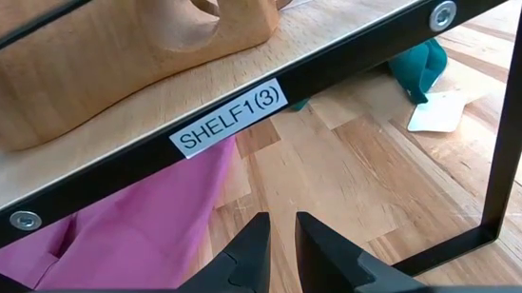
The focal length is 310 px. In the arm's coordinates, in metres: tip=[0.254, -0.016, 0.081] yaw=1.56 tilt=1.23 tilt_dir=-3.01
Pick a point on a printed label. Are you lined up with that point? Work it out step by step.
Printed label: at (230, 116)
Spot straight below the gripper: (285, 223)
Error right in the picture ≈ -0.001 m
Error up in the picture ≈ 0.002 m
Picture right, in the arm's axes = (cos(yaw), sin(yaw)) = (cos(1.56), sin(1.56)) = (0.011, 1.000)
Picture up, in the arm's axes = (-sin(yaw), cos(yaw)) = (-1.000, 0.011)
Move = error right * picture right + error up * picture up = -0.001 * (0.011, 1.000) + 0.002 * (-1.000, 0.011) = (-0.002, -0.001) m
Target = tip + move = (0.254, -0.016) + (-0.002, -0.001) = (0.252, -0.017) m
Distance to move = sqrt((-0.002)^2 + (-0.001)^2) = 0.002 m
Lined up (within 0.02 m)? 0.002 < 0.02, so yes
